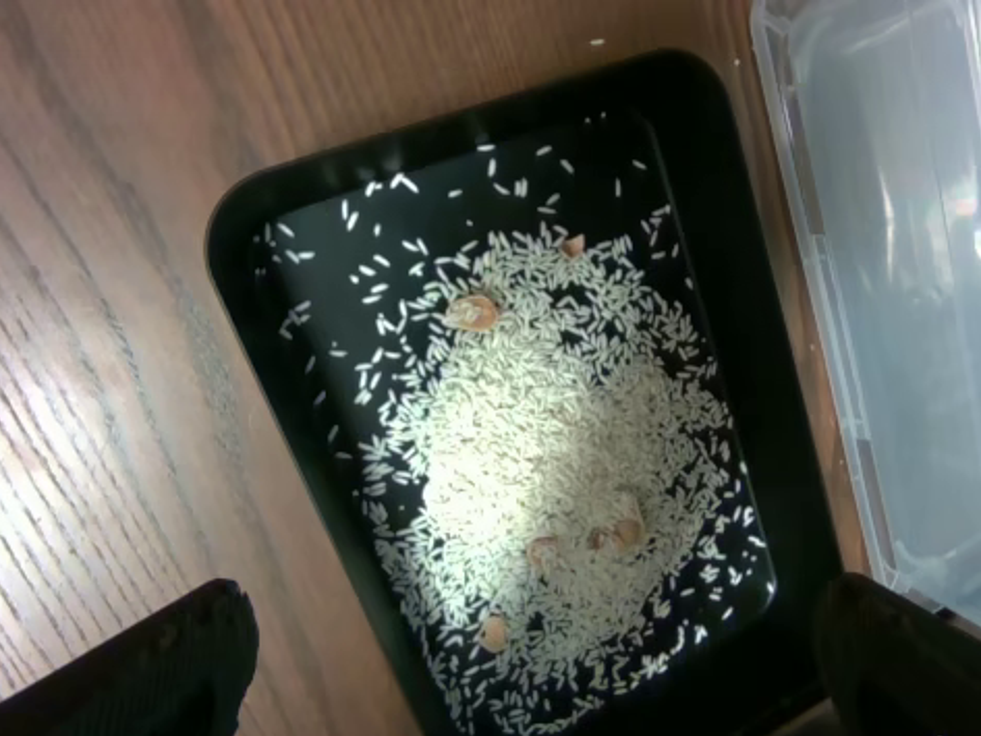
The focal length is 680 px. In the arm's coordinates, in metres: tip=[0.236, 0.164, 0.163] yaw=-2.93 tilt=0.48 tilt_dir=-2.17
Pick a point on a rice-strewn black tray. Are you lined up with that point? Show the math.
Rice-strewn black tray: at (633, 123)
Going straight down, the gripper lands at: (368, 403)
Error right in the picture ~ 0.109 m
Error up in the picture ~ 0.113 m
Picture right, in the arm's axes = (cos(yaw), sin(yaw)) = (cos(-2.93), sin(-2.93)) = (-0.978, -0.210)
Picture up, in the arm's axes = (-sin(yaw), cos(yaw)) = (0.210, -0.978)
Move = error right * picture right + error up * picture up = 0.109 * (-0.978, -0.210) + 0.113 * (0.210, -0.978) = (-0.083, -0.133) m
Goal = tip + move = (0.236, 0.164) + (-0.083, -0.133) = (0.153, 0.031) m
Length of the move = sqrt((-0.083)**2 + (-0.133)**2) = 0.157 m
Lined up (within 0.02 m)? 0.157 >= 0.02, so no
